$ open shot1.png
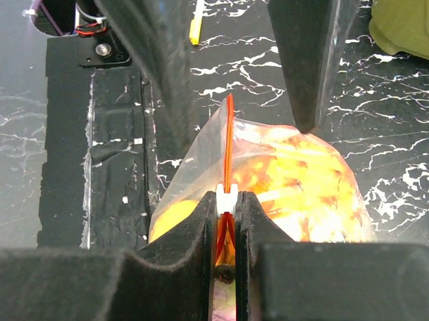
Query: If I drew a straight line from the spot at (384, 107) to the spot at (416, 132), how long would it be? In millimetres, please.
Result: 55 mm
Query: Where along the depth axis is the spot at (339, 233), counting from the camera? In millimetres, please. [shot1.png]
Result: 159 mm
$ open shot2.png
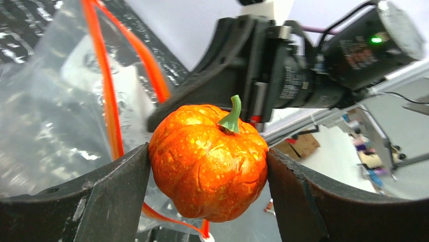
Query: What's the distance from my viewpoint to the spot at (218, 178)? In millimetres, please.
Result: 109 mm
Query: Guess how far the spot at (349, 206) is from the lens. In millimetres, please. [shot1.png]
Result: 166 mm
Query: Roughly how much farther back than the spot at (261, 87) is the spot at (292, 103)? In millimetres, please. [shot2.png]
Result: 41 mm
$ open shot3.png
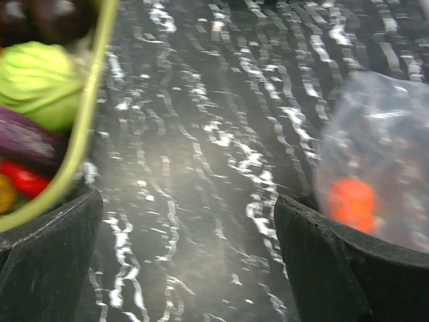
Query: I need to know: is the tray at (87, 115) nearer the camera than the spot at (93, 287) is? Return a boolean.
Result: True
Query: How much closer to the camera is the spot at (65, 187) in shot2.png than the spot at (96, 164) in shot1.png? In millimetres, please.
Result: 309 mm
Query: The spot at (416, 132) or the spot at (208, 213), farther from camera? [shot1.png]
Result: The spot at (416, 132)
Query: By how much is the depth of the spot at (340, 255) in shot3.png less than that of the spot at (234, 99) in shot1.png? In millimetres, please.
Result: 326 mm
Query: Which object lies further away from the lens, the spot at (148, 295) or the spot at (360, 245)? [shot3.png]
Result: The spot at (148, 295)
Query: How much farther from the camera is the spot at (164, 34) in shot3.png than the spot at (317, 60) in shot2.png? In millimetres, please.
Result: 223 mm
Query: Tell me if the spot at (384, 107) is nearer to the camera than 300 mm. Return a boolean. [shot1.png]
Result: False
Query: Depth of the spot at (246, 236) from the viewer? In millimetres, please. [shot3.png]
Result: 414 mm
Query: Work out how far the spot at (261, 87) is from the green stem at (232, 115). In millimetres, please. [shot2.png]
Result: 65 mm
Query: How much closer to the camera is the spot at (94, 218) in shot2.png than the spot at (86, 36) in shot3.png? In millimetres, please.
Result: 245 mm
